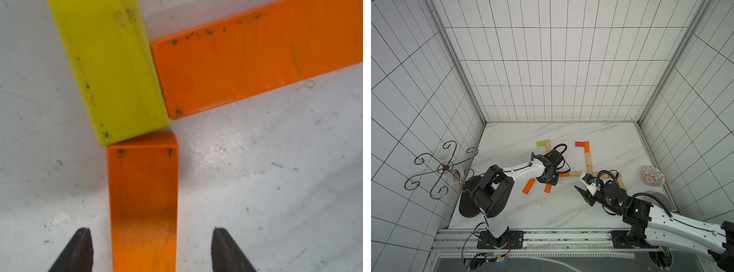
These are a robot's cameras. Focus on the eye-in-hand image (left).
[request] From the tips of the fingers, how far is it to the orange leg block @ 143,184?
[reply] 19 mm
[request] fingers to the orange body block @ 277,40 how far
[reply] 84 mm
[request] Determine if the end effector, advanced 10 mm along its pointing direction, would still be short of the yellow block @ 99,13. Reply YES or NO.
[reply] YES
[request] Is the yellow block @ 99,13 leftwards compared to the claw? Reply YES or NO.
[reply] YES
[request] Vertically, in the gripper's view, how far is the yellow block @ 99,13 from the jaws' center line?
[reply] up: 76 mm
